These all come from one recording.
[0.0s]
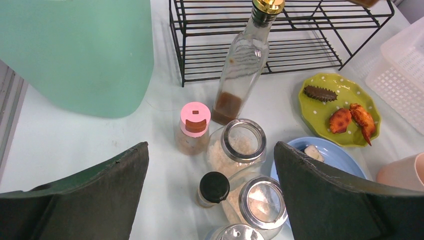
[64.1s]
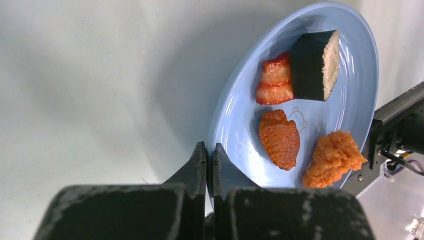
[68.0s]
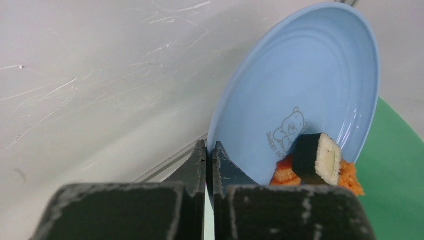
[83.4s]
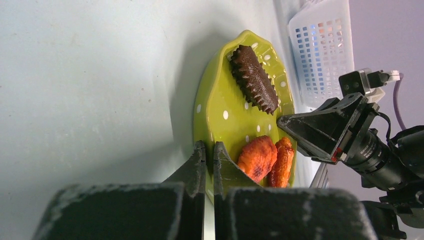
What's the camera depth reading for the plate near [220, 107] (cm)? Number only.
17.7
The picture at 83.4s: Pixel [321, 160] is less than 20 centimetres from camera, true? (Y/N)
N
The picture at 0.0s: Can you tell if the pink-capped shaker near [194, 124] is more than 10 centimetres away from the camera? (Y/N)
Y
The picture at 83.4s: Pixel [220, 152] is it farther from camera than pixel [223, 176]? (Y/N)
Y
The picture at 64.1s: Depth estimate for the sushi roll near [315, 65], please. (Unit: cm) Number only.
14.0
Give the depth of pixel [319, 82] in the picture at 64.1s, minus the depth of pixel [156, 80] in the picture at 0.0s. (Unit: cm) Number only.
-32.9
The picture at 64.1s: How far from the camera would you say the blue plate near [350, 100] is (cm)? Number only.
21.8
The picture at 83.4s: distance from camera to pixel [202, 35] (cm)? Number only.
18.1
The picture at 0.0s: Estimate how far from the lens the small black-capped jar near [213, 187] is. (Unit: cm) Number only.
28.6
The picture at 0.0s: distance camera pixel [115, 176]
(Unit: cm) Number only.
9.9
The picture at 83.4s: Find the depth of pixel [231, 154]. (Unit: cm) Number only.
18.7
